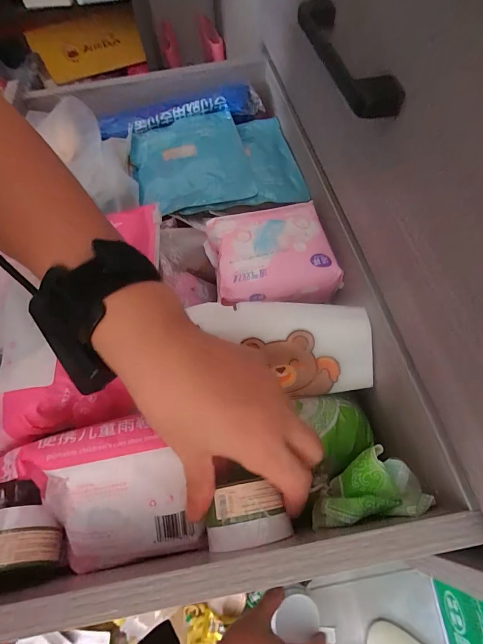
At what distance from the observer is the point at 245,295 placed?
0.28m

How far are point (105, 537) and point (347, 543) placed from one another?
154 millimetres

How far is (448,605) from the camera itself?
392mm

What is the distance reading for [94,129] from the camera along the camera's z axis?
14.86 inches

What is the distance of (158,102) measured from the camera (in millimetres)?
429

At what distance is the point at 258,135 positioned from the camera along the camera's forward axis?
0.41m

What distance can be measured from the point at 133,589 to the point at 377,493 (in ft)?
0.49

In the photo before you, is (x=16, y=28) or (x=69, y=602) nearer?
(x=69, y=602)

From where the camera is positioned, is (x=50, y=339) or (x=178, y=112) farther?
(x=178, y=112)

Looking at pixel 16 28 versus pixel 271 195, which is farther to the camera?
pixel 16 28

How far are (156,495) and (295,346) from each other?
146 millimetres

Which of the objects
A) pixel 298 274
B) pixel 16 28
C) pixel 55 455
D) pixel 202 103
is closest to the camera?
pixel 55 455

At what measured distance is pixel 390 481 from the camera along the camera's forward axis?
0.20 meters

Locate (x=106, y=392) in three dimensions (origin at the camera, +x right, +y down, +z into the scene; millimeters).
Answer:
(-104, 54, 247)

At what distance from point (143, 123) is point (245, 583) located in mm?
484

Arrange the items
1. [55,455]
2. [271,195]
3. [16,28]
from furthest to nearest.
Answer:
[16,28] → [271,195] → [55,455]

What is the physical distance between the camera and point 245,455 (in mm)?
178

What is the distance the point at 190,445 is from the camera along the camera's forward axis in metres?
0.18

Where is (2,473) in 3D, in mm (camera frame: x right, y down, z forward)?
(-161, 102, 216)

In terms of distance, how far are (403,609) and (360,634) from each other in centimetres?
6.6

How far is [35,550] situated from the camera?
0.21 m

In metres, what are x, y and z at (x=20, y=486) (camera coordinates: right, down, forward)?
(-0.172, 0.128, 0.249)

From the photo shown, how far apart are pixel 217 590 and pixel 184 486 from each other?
6.5 centimetres
